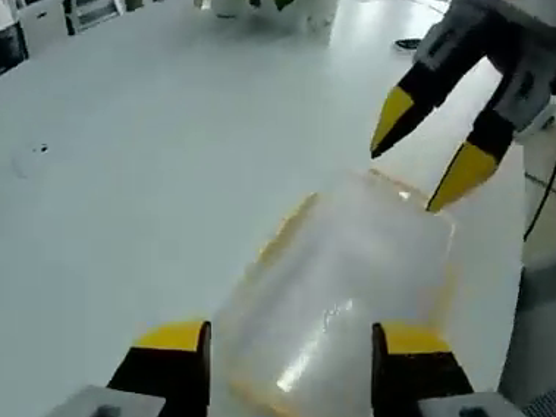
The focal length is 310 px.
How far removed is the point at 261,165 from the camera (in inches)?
13.54

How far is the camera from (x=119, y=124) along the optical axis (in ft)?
1.305

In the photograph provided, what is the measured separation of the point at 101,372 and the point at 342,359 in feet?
0.618

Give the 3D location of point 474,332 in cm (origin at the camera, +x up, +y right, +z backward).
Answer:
(-11.2, 16.6, -21.4)

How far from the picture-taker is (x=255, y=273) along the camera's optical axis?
0.849 feet

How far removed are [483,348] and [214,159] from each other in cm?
33.7

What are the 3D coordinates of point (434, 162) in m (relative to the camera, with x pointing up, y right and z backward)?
(0.056, 0.199, -0.356)

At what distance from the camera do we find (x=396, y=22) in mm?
789

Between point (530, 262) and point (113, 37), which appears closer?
point (530, 262)

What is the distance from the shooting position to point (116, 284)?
0.805 feet

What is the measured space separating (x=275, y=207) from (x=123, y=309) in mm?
171

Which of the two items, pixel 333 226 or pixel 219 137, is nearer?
pixel 333 226

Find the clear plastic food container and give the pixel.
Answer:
(336, 300)

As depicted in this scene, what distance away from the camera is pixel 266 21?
678mm

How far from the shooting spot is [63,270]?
9.74 inches

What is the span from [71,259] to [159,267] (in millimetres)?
100

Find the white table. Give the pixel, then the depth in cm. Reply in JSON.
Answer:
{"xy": [94, 198], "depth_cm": 30.7}

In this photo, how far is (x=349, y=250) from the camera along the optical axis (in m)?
0.274
